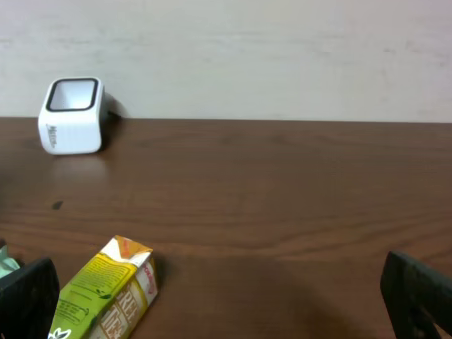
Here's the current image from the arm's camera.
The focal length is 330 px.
Would the fingertips undershoot the level of the carton @ column 107, row 296 were the gripper moved 100 mm forward along its axis? True or false?
false

Should the carton @ column 107, row 296 go left or right if it is to be horizontally centred in this photo?
right

